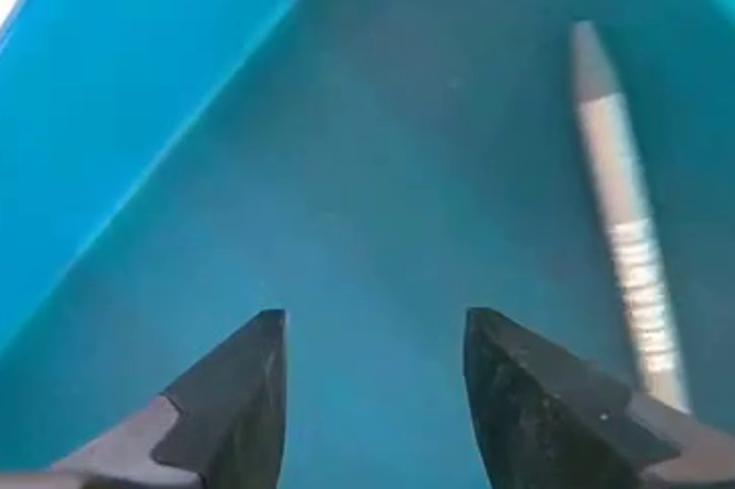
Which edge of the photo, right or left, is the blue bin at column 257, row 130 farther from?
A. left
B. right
B.

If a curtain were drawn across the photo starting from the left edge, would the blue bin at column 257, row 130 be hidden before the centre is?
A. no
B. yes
B.

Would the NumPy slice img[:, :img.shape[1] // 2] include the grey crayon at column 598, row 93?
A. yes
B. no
B.

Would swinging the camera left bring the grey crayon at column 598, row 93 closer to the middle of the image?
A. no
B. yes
A.

